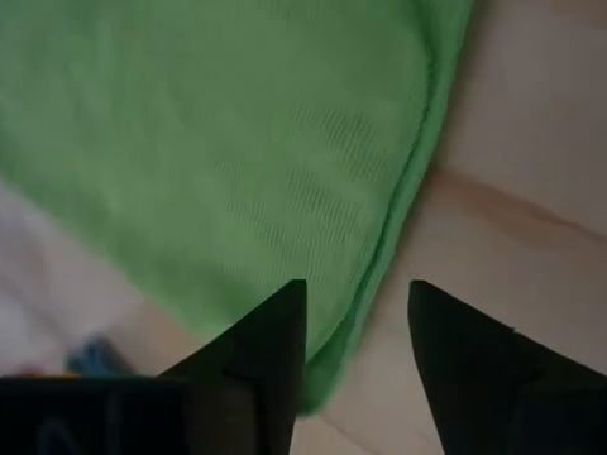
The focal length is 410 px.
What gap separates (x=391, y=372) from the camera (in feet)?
0.53

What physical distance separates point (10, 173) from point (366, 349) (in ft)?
0.94

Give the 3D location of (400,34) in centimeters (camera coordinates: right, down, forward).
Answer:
(2.9, -5.8, 12.1)

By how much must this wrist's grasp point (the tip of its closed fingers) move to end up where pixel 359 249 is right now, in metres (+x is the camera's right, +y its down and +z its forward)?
(0.004, -0.012, 0.045)

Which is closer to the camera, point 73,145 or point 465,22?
point 465,22

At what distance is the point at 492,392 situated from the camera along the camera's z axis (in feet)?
0.21

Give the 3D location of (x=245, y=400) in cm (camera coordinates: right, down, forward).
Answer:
(-0.7, 2.1, 5.1)

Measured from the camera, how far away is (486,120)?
0.12 m

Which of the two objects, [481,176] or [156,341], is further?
[156,341]

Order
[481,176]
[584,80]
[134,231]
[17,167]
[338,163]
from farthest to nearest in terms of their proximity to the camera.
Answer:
[17,167] → [134,231] → [338,163] → [481,176] → [584,80]

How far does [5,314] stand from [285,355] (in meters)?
0.46

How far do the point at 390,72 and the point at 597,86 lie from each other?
0.06m

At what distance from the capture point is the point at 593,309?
113 millimetres

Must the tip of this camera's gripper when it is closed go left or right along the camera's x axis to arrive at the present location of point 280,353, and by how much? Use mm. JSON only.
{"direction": "left", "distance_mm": 21}

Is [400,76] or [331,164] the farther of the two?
[331,164]

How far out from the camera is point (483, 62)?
110 millimetres

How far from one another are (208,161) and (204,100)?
0.085ft

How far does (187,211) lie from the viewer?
205 mm

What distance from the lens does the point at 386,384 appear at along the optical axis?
0.546 feet

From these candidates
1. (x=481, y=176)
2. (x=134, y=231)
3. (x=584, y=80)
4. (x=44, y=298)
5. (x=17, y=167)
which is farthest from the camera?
(x=44, y=298)

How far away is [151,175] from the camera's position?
0.21 m

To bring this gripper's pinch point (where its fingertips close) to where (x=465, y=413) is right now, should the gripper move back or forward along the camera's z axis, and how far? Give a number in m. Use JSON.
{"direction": "back", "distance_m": 0.036}

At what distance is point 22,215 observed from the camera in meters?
0.32

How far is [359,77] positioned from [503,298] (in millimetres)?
85

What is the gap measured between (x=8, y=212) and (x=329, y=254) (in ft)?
0.98

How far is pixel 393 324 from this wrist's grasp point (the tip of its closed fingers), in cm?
5.3

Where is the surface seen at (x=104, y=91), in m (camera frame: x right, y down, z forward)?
(-0.100, -0.069, 0.213)
